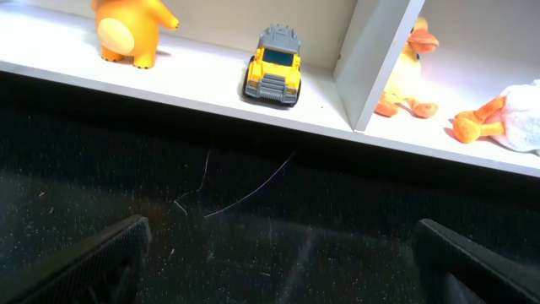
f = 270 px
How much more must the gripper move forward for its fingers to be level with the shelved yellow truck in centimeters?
Approx. 21.2 cm.
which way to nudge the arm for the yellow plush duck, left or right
I'd say right.
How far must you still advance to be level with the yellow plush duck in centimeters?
28.7 cm forward.
